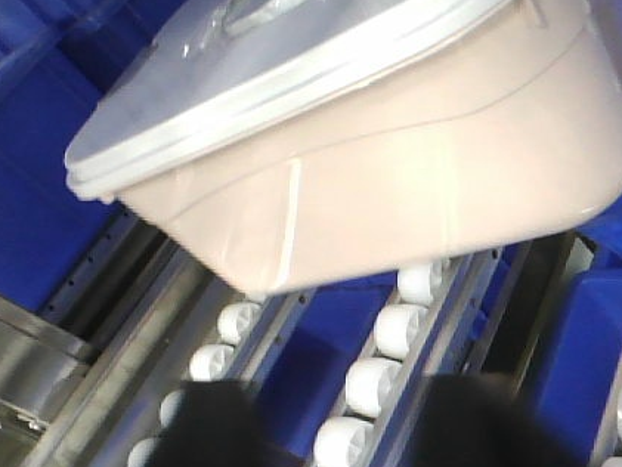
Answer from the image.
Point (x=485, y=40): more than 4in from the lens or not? yes
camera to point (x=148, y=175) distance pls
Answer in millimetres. I'd estimate 352mm.
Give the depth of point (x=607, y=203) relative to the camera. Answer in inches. Looks like 12.1in.
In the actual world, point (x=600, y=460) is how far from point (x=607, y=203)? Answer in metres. My estimate is 0.109m.
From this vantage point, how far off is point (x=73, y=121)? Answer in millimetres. 698mm or so.
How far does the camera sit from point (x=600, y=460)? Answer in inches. Roughly 12.3in from the viewpoint.
